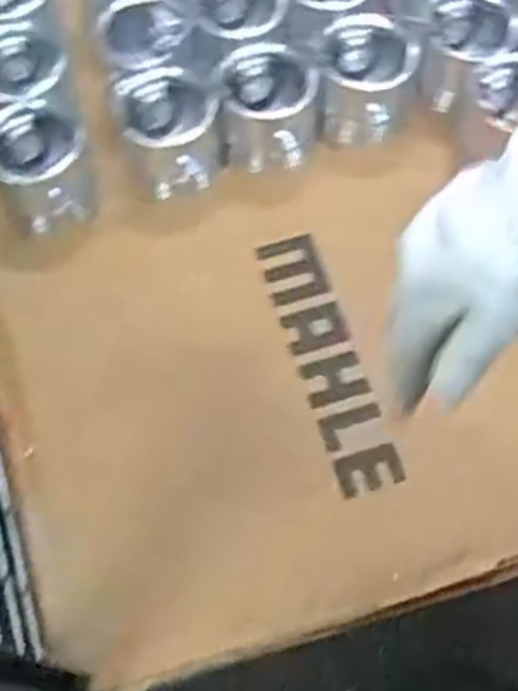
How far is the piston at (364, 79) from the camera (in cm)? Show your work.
Edge pixels: (370, 12), (370, 143)
Real size ~ 11.5 cm
Apparent size = 143 - 12 = 131 px
Focal length ~ 900 px
Distance = focal length * real size / apparent size = 900 * 11.5 / 131 = 79.0 cm
